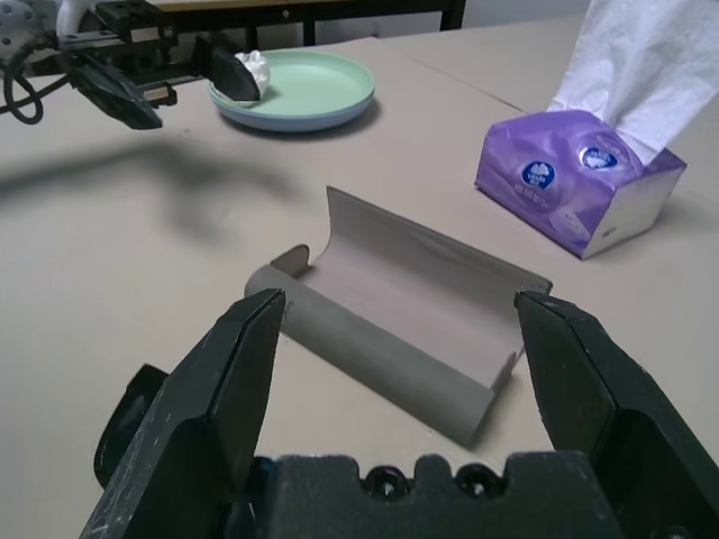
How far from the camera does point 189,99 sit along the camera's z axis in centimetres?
52.6

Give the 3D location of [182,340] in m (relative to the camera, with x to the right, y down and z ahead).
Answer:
(-0.100, 0.041, 0.252)

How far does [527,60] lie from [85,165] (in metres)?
0.68

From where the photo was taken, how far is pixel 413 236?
275mm

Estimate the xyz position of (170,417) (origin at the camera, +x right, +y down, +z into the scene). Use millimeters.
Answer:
(-32, 25, 75)

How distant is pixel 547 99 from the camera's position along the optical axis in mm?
594

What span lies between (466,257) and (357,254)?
83 millimetres

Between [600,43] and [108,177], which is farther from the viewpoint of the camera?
[108,177]

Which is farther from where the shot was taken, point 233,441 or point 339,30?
point 339,30

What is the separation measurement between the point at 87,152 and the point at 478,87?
0.49m

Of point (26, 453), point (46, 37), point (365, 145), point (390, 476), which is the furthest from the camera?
point (365, 145)

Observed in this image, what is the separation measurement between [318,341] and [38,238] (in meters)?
0.23

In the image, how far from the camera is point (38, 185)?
1.199 ft

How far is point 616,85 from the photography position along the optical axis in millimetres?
320

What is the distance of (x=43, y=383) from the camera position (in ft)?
0.74

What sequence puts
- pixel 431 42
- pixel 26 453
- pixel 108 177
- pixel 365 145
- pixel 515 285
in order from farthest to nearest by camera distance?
pixel 431 42 > pixel 365 145 > pixel 108 177 > pixel 515 285 > pixel 26 453

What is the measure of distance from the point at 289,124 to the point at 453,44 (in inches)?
19.52

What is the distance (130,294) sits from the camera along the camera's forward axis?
0.910ft

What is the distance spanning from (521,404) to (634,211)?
0.627ft

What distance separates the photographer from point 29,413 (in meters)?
0.21

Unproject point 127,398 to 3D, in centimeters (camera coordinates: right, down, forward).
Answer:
(-10.8, 6.1, 20.7)

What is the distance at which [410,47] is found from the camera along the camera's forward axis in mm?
756

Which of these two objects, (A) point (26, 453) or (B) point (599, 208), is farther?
(B) point (599, 208)
